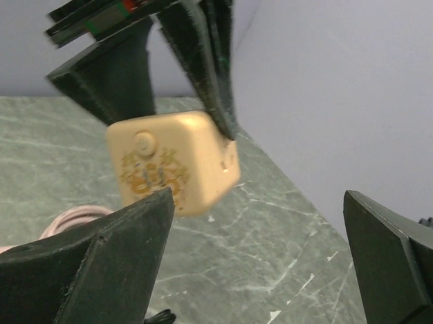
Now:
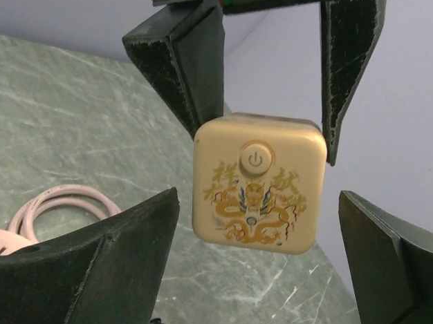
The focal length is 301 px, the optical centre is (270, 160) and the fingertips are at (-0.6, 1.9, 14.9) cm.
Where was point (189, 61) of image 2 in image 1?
[101, 82]
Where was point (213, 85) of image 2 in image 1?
[136, 96]
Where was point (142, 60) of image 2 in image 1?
[64, 89]
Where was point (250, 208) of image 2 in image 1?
[153, 184]
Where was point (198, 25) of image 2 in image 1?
[107, 53]
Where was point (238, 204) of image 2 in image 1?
[144, 181]
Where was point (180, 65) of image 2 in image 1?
[90, 86]
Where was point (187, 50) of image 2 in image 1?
[97, 74]
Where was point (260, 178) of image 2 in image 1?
[152, 158]
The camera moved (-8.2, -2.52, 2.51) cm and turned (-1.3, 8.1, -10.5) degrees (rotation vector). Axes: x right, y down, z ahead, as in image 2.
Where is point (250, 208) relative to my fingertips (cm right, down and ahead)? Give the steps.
Match in image 1: (153, 184)
Lens distortion: small
Corrected for the turn = (153, 184) rotated by (1.3, -8.1, 10.5) degrees = (99, 151)
Disparity in x = 99 - 250 = -151 px
Pixels from centre = 99 - 270 = -171 px
Depth = (focal length * move right - pixels from centre * move ahead) / disparity = (301 * (-8.2) - (-171) * 2.51) / (-151) = (-2468.2 - (-429.21)) / (-151) = -2038.99 / (-151) = 13.5 cm
Right of the camera = (x - centre x) * depth / focal length = (250 - 270) * 13.5 / 301 = -0.9 cm
Down from the camera = (y - centre y) * depth / focal length = (208 - 160) * 13.5 / 301 = 2.2 cm
From the fingertips = (right, down, depth) - fingertips = (-0.9, 2.2, 13.5) - (-0.6, 1.9, 14.9) = (-0.3, 0.3, -1.4) cm
If I closed now, would that point be between the fingertips? yes
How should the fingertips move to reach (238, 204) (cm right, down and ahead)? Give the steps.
Match in image 1: (144, 181)
Lens distortion: small
Corrected for the turn = (144, 181) rotated by (1.3, -8.1, 10.5) degrees = (90, 146)
Disparity in x = 90 - 238 = -148 px
Pixels from centre = 90 - 270 = -180 px
Depth = (focal length * move right - pixels from centre * move ahead) / disparity = (301 * (-8.2) - (-180) * 2.51) / (-148) = (-2468.2 - (-451.8)) / (-148) = -2016.4 / (-148) = 13.6 cm
Right of the camera = (x - centre x) * depth / focal length = (238 - 270) * 13.6 / 301 = -1.4 cm
Down from the camera = (y - centre y) * depth / focal length = (204 - 160) * 13.6 / 301 = 2.0 cm
From the fingertips = (right, down, depth) - fingertips = (-1.4, 2.0, 13.6) - (-0.6, 1.9, 14.9) = (-0.8, 0.1, -1.3) cm
If I closed now, would that point be between the fingertips? yes
